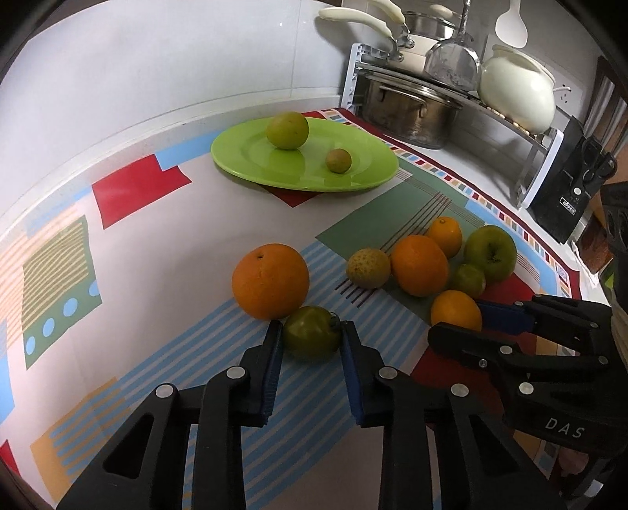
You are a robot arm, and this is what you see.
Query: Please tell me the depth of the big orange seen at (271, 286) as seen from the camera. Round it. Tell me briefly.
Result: Its depth is about 11 centimetres.
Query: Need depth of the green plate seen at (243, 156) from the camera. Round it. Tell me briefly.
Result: Depth: 24 centimetres.
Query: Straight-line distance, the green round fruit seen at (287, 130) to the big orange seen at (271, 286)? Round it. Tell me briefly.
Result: I'd say 20 centimetres.
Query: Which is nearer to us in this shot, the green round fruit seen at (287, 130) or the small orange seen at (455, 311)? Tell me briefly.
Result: The small orange, it seems.
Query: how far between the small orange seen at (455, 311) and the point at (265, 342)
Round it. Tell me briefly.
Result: About 11 centimetres apart.
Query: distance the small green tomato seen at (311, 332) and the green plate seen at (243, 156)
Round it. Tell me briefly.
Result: It's about 21 centimetres.
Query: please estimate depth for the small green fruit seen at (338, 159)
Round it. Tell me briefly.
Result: 23 centimetres, roughly.
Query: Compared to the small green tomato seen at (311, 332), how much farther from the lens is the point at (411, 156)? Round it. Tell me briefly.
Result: About 22 centimetres.
